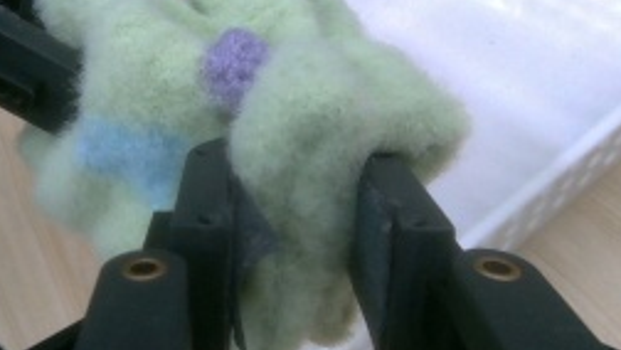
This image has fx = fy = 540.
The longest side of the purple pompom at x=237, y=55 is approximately 14mm.
